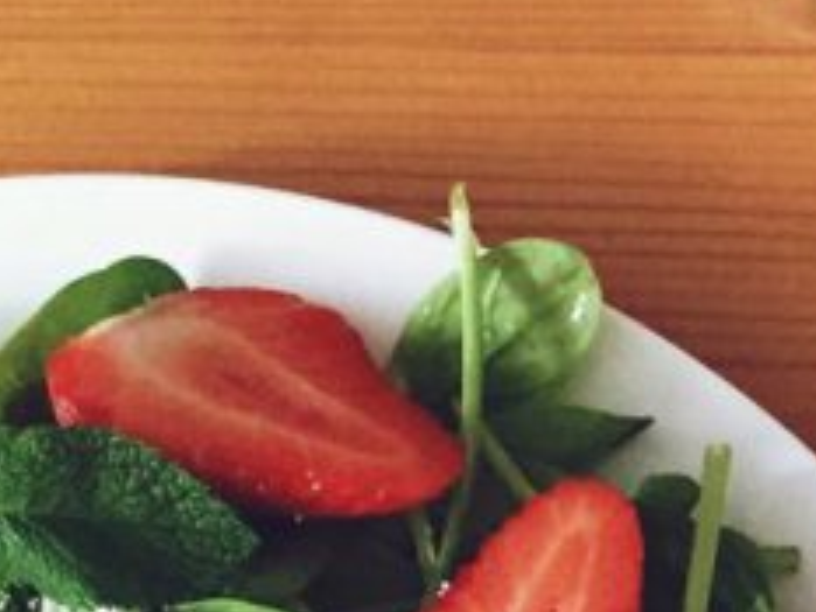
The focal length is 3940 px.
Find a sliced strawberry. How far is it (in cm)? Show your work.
Location: (257, 403)
Opposite edges: (64, 344), (460, 466)
Apparent size = √((460 - 64)² + (466 - 344)²) = 414 px
Physical size ≈ 5.2 cm
Depth = focal length · physical size / apparent size = 3940 · 5.2 / 414 = 49.5 cm
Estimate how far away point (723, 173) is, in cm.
53.6
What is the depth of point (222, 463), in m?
0.50
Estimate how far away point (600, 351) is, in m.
0.51
